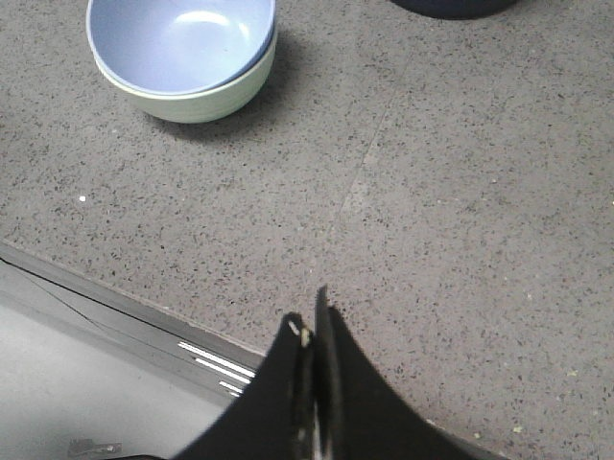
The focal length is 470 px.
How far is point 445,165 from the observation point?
1.111 ft

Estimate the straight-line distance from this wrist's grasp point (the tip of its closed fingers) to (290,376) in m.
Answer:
0.034

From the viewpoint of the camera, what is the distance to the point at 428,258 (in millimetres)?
305

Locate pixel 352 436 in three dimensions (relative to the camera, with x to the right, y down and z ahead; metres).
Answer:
(0.006, 0.030, 0.066)

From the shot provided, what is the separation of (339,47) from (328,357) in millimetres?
358

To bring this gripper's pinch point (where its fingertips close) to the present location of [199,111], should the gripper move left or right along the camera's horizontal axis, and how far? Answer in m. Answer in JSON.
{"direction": "left", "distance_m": 0.078}

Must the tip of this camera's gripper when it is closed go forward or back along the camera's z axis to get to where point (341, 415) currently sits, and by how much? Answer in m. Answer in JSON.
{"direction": "back", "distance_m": 0.046}

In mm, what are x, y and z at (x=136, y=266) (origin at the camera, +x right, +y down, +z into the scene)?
(-115, 31, 313)

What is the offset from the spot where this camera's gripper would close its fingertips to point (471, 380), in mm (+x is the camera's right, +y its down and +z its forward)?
(90, 59, 150)

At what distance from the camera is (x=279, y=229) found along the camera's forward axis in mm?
321

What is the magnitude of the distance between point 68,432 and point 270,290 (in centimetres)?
105.6

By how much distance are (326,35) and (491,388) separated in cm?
30.6

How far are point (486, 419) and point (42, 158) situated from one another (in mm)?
353

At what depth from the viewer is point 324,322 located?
106mm

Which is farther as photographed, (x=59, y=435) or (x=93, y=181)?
(x=59, y=435)

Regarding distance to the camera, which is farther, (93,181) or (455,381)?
(93,181)

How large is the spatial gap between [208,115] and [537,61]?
266 mm

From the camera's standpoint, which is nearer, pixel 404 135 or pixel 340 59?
pixel 404 135

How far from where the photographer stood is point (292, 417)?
72 millimetres

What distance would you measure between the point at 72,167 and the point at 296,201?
0.173m

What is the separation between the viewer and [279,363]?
8.8 cm

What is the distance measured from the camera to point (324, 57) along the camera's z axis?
0.399m

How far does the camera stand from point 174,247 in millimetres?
318

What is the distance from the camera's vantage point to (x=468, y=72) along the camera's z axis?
381mm

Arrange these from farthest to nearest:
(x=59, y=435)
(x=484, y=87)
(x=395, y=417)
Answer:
(x=59, y=435) → (x=484, y=87) → (x=395, y=417)

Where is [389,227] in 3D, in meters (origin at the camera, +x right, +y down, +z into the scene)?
(0.054, 0.005, 0.317)

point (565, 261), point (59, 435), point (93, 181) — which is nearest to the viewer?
point (565, 261)
